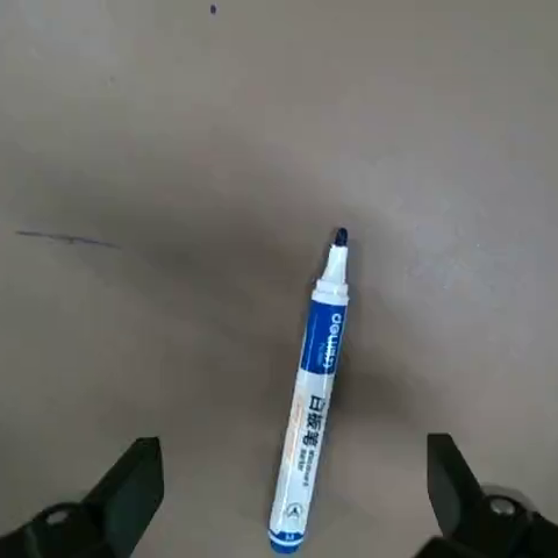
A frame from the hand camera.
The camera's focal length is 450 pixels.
Q1. Determine the axial distance between the fingertips and the marker. (Unit: cm)
A1. Looks like 2.6 cm.

Q2. In which direction and by how much should the end effector translate sideways to align with the marker, in cm?
A2. Roughly 0.4 cm right.

